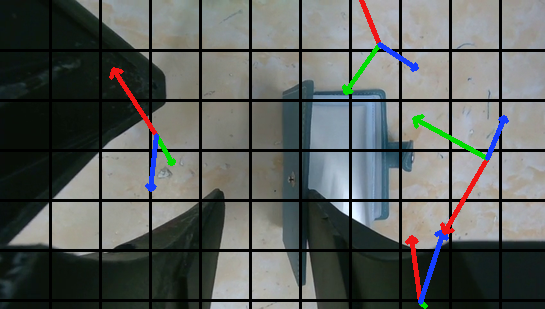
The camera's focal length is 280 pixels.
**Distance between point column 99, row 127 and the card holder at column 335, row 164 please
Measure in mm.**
169 millimetres

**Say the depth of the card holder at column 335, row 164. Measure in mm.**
214 millimetres

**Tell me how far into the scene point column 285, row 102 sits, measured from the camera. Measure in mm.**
195 millimetres

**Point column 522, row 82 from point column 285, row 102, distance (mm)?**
218 millimetres

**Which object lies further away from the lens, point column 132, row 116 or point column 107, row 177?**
Point column 107, row 177

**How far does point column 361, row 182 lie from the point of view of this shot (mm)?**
218 millimetres

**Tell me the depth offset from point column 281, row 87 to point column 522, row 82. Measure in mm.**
36 millimetres

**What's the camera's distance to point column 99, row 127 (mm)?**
76 millimetres

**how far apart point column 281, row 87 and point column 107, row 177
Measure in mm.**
139 millimetres

